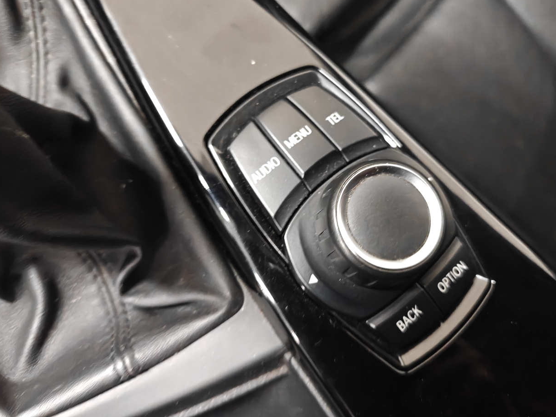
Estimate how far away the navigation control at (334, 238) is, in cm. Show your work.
Endpoints: (241, 104), (461, 331)
Actual size ≈ 11.8 cm
Size in pixels = √((461 − 241)² + (331 − 104)²) = 316 px
Focal length ≈ 440 px
Depth = focal length × actual size ÷ size in pixels = 440 × 11.8 ÷ 316 = 16.4 cm
